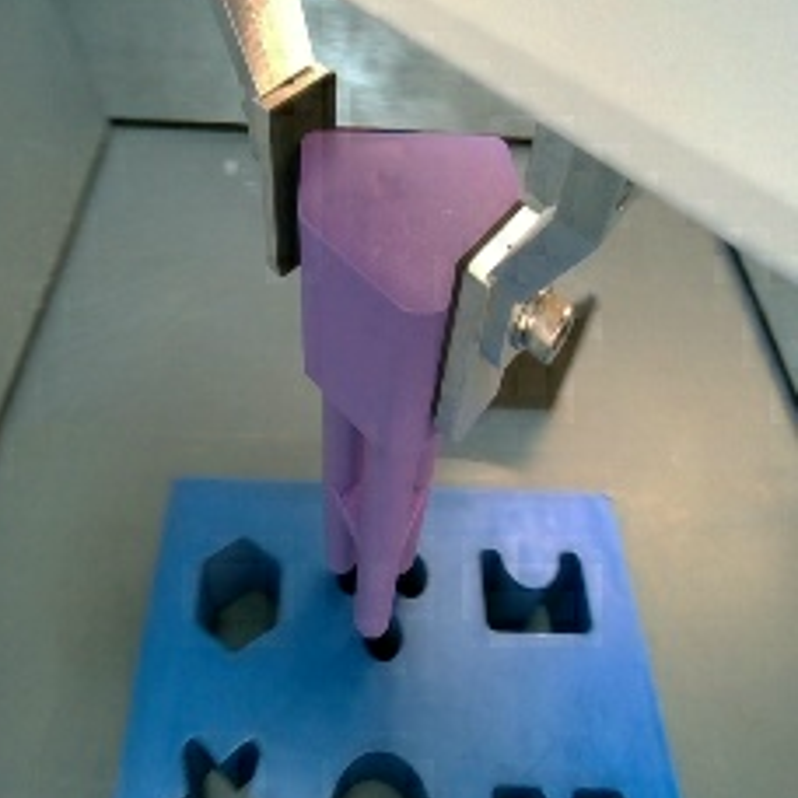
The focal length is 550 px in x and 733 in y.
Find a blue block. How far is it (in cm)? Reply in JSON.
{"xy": [561, 729], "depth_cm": 23.0}
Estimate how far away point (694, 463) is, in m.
0.35
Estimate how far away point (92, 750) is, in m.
0.27
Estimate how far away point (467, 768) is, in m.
0.22
